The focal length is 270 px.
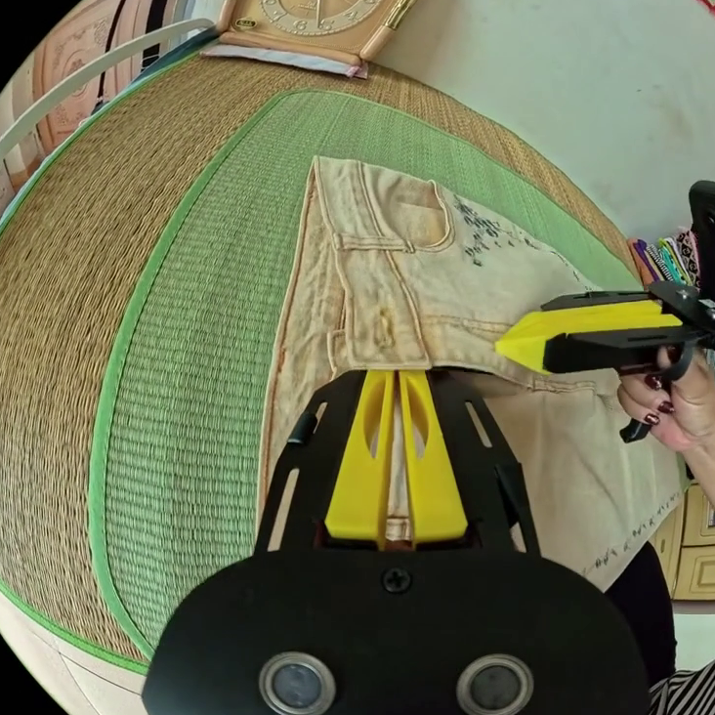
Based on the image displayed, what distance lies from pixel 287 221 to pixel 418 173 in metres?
0.222

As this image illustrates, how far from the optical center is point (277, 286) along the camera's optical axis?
0.748 ft

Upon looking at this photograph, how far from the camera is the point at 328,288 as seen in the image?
0.748ft

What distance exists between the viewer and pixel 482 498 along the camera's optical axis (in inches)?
2.46

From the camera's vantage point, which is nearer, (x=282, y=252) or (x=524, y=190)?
(x=282, y=252)

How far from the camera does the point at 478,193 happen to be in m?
0.379

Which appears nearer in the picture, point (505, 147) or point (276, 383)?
point (276, 383)

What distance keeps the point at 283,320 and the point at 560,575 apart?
0.220 metres

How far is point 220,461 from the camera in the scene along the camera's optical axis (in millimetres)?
172

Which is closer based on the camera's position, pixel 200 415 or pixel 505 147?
pixel 200 415

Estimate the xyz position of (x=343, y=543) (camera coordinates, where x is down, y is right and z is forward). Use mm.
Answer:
(47, -5, 60)

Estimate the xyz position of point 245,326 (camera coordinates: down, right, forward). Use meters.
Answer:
(-0.024, -0.088, 0.210)

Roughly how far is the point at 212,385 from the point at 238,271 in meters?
0.099

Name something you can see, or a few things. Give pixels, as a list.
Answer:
- beige pants (413, 257)

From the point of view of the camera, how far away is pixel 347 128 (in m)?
0.335

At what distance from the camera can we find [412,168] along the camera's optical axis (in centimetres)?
34.5

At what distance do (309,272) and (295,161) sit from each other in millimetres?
171

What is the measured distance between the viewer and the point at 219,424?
18.0 centimetres
